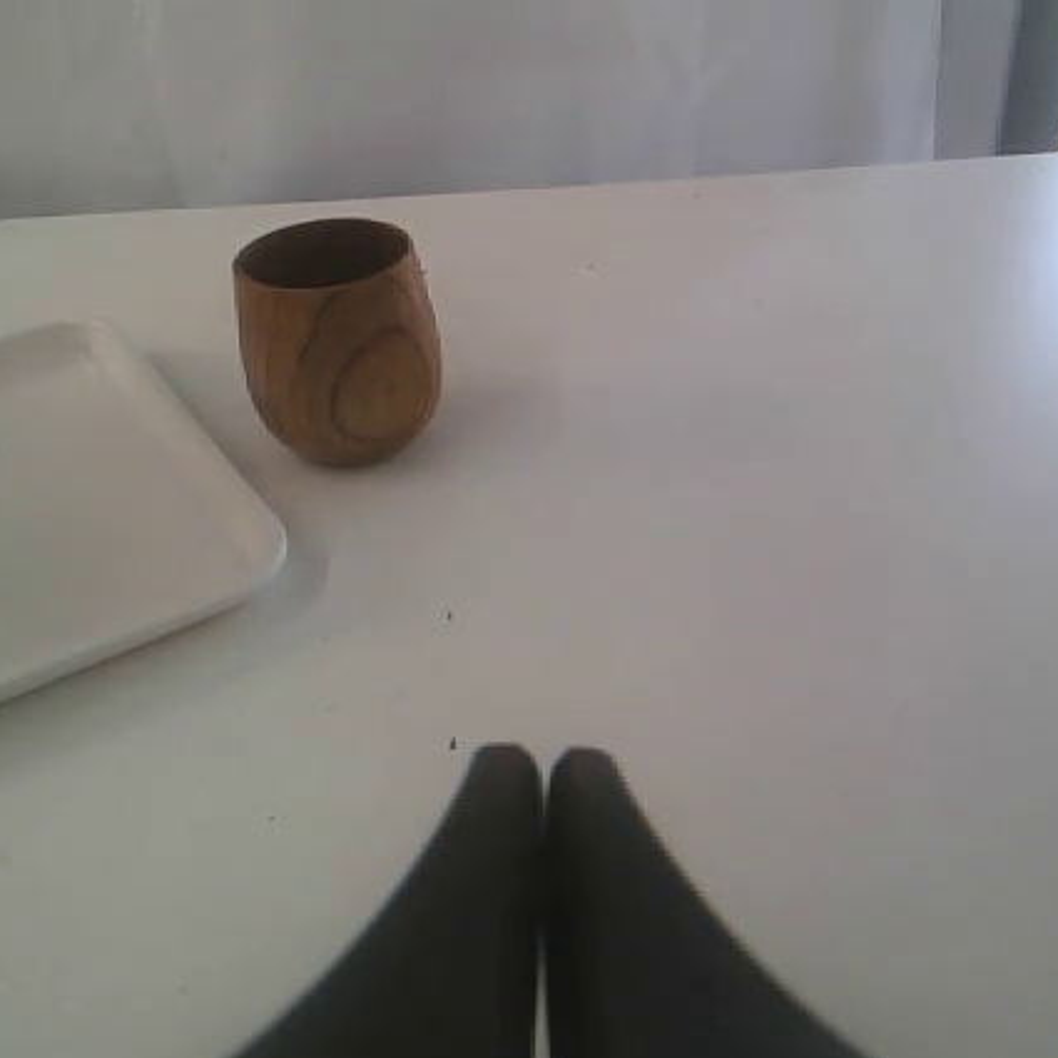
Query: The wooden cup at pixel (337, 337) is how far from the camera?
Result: about 46.7 centimeters
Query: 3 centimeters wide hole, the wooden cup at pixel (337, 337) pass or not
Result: no
